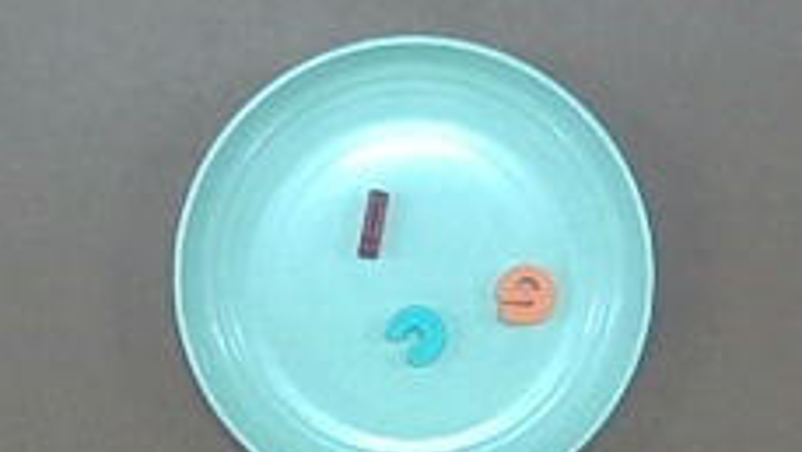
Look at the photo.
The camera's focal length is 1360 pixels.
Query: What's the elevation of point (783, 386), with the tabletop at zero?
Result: It's 0.0cm up.
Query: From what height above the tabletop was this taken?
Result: It's 58.6cm up.
